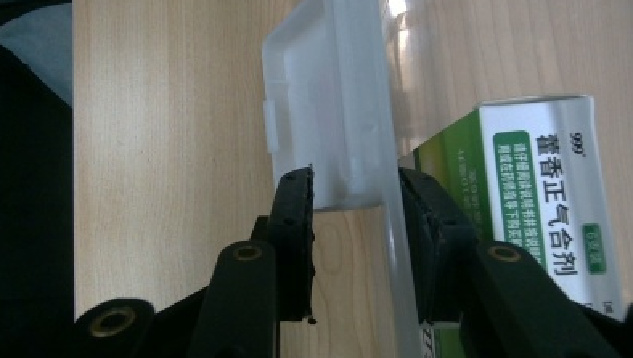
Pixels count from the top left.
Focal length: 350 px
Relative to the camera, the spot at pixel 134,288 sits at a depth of 17.7 cm.
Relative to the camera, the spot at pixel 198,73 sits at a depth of 18.7 cm.
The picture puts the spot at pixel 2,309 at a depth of 22.7 cm.
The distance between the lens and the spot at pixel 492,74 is 18.1 cm.
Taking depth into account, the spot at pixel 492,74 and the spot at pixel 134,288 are 21.5 cm apart.
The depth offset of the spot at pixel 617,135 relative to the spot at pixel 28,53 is -10.2 cm.
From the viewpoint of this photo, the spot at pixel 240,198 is 18.0 cm away.
